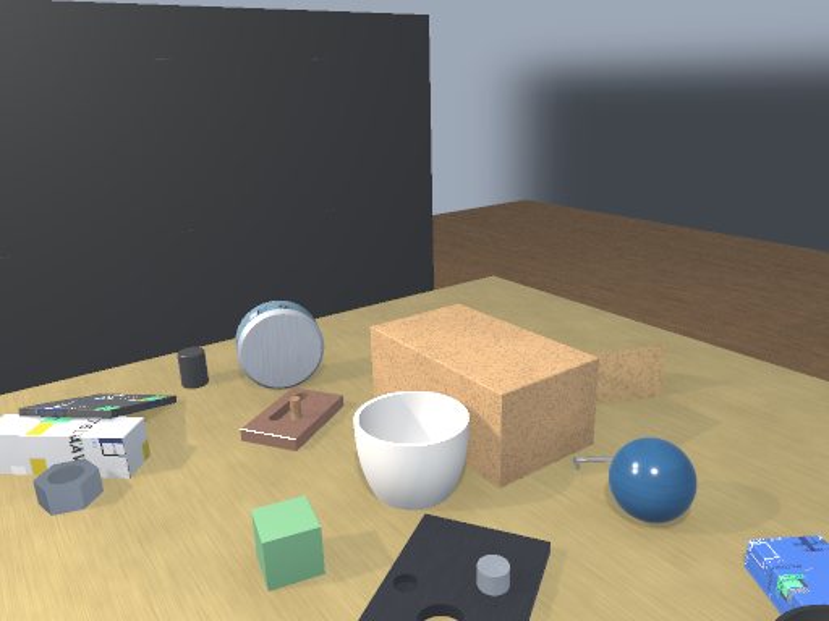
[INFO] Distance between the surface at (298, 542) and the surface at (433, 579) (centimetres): 8.3
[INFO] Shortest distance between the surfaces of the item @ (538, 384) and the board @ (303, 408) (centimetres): 2.9
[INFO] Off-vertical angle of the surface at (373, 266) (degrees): 0
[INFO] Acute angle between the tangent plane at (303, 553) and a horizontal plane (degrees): 90
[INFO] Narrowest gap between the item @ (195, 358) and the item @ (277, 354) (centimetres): 3.5
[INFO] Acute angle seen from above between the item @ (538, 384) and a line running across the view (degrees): 55
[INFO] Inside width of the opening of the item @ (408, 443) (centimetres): 7.7
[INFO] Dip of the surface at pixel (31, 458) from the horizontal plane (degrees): 90
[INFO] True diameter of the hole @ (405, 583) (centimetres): 1.6
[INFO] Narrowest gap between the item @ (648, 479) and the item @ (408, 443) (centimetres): 9.9
